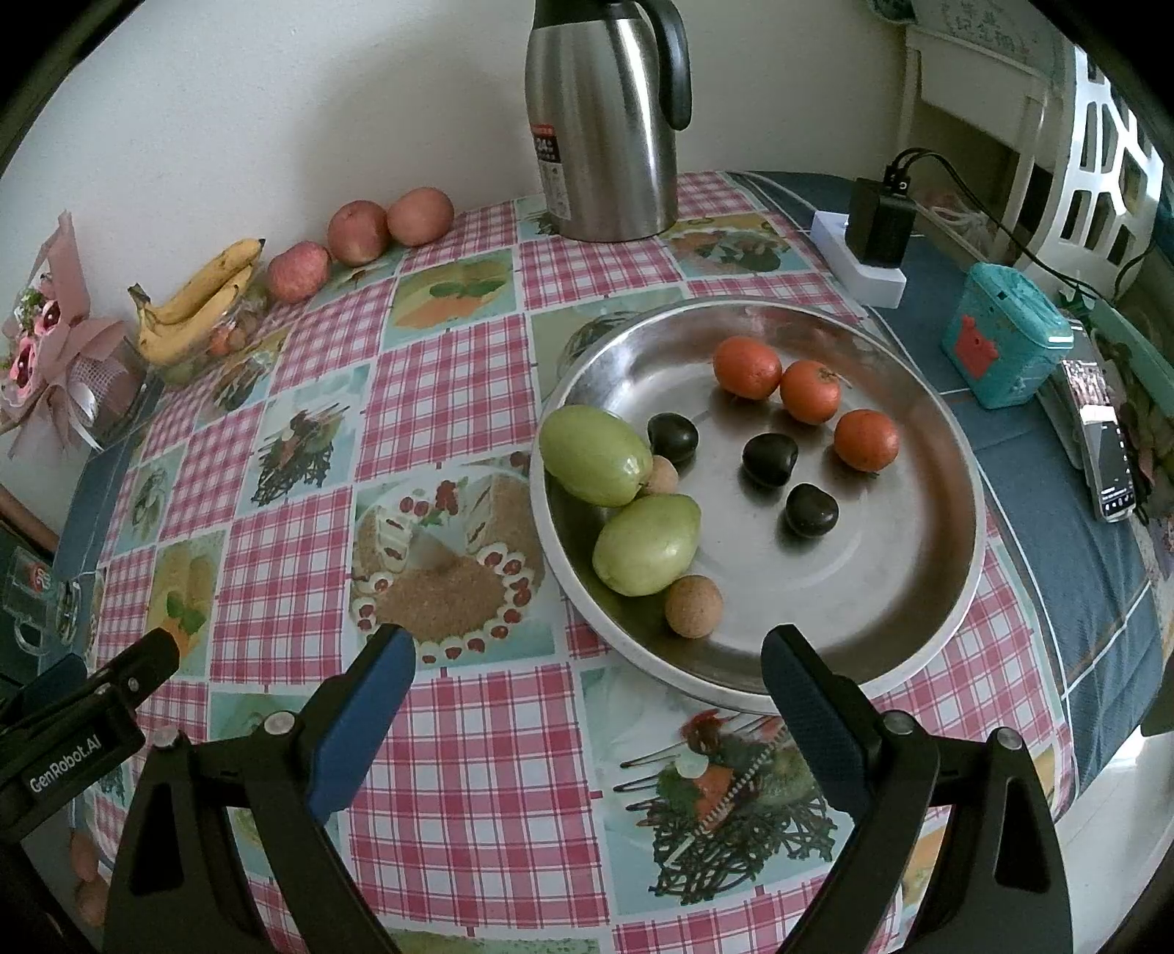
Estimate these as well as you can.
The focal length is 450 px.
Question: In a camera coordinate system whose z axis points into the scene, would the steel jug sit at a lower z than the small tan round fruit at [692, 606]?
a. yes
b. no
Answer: b.

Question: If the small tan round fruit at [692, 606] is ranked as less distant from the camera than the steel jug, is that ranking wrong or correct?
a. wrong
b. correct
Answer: b.

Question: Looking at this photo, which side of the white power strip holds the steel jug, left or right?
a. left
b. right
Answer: a.

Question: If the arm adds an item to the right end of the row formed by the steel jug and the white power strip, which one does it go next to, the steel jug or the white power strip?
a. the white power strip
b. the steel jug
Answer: a.

